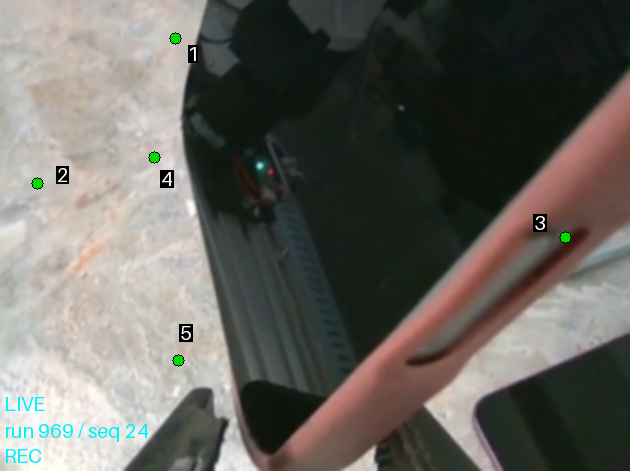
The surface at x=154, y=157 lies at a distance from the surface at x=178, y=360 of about 5.6in.
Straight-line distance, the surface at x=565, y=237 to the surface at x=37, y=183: 15.7in.
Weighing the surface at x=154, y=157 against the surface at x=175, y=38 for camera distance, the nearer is the surface at x=154, y=157.
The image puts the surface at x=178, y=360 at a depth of 12.4in.
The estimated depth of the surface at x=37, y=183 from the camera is 15.4in.
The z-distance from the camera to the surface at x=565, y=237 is 2.0in.
